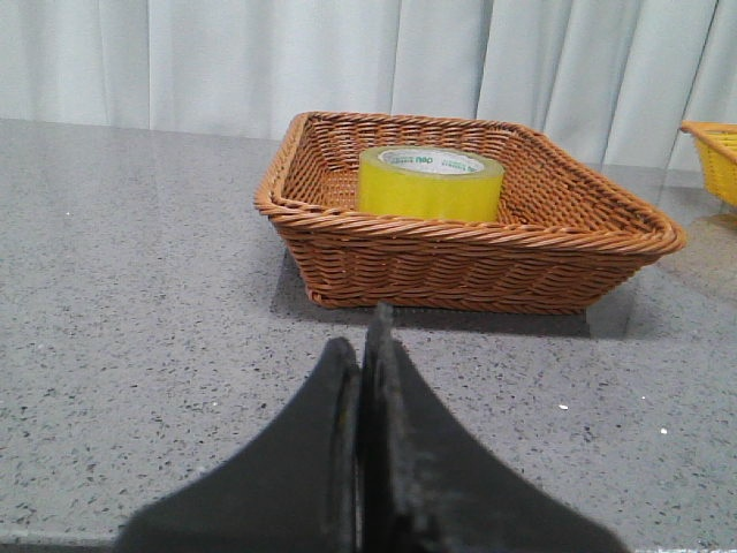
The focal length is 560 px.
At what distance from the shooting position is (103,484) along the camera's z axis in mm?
204

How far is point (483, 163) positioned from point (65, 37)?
1.889ft

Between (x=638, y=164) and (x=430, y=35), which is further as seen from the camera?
(x=638, y=164)

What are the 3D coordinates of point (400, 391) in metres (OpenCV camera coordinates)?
(0.005, 0.021, 0.086)

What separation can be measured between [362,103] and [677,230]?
50.8cm

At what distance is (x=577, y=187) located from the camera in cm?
43.4

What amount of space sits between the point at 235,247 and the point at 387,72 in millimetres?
414

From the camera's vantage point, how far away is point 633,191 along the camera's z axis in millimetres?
663

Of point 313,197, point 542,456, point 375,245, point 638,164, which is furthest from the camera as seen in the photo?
point 638,164

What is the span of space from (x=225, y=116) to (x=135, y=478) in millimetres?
620

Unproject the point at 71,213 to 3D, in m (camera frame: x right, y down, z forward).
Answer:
(-0.238, -0.030, 0.456)

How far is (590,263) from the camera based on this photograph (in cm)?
30.7

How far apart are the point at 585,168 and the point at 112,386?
0.361 metres

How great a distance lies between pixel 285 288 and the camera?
0.359 meters

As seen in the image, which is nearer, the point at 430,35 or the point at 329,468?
the point at 329,468

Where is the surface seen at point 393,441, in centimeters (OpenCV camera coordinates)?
(0.3, 2.4, 7.3)

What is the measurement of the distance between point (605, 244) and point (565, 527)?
0.858 ft

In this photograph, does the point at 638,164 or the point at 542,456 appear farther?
the point at 638,164

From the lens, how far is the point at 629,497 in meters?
0.218

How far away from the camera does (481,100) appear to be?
2.467 feet

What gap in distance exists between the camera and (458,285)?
32.8 centimetres

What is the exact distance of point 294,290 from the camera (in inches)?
14.04

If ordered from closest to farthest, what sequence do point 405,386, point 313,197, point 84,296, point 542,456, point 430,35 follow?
point 405,386, point 542,456, point 84,296, point 313,197, point 430,35
